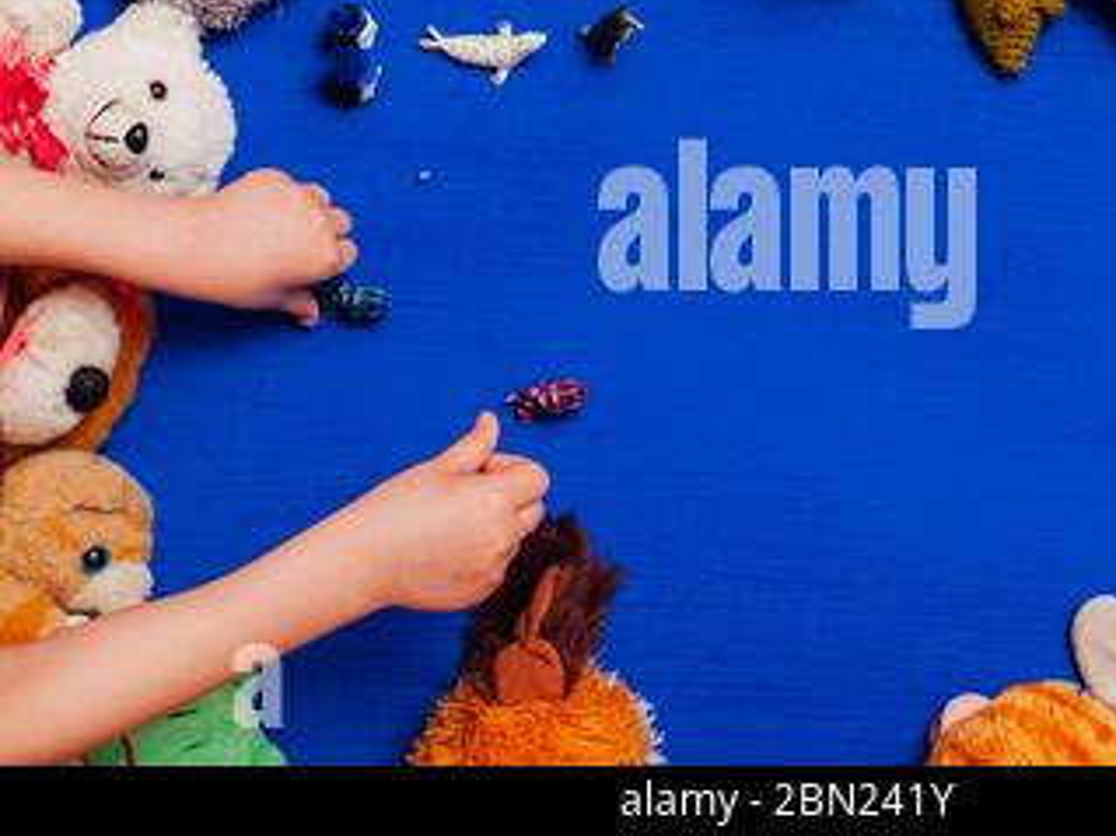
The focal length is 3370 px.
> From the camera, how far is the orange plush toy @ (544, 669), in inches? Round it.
63 inches
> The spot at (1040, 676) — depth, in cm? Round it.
169 centimeters
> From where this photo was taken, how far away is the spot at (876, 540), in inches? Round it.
67 inches
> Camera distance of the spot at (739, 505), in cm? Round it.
170 centimeters
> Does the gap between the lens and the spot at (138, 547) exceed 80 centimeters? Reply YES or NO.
YES
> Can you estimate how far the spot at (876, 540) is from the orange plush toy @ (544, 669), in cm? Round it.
19 centimeters
